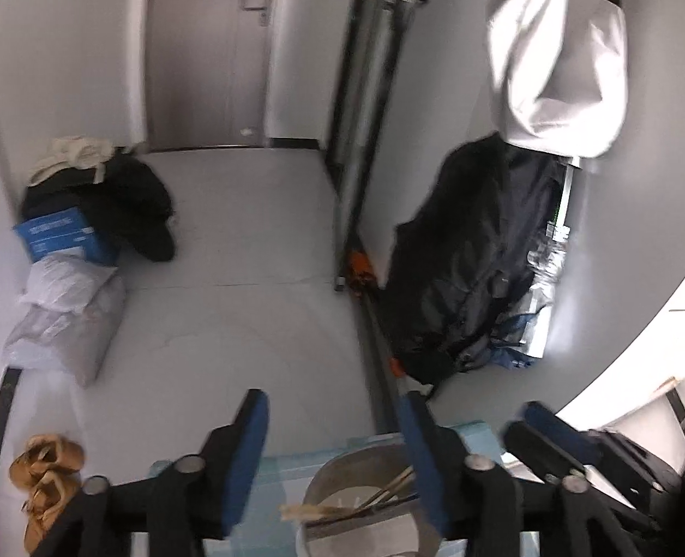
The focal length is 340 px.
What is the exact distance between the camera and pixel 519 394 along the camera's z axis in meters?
0.50

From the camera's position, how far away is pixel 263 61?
1785 mm

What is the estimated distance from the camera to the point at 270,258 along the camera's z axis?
1281 mm

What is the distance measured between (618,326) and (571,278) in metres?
0.11

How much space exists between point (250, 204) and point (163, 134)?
1081 mm

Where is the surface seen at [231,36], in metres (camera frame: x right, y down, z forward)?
(-0.661, -1.531, 1.616)

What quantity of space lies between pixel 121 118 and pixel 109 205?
1.26m

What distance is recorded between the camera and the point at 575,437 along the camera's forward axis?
137mm

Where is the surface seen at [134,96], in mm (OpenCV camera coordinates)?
(-1315, -1229, 1645)

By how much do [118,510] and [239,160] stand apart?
2.16 metres

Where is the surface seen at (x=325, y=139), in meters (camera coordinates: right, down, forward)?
(-0.105, -0.933, 2.119)

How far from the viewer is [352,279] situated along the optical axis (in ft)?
3.82

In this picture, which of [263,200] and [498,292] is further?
[263,200]

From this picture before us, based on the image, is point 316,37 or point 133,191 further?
point 316,37

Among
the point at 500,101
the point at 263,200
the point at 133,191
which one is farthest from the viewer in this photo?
the point at 263,200

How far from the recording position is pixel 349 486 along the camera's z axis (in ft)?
0.71

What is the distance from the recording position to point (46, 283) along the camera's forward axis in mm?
746

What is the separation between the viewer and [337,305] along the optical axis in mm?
1142

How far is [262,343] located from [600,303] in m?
0.87

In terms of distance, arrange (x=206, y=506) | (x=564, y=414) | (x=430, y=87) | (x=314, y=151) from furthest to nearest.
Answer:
(x=314, y=151)
(x=430, y=87)
(x=564, y=414)
(x=206, y=506)

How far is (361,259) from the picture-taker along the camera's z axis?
1.23 m

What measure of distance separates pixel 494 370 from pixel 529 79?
49.4 cm

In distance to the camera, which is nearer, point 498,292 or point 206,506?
point 206,506
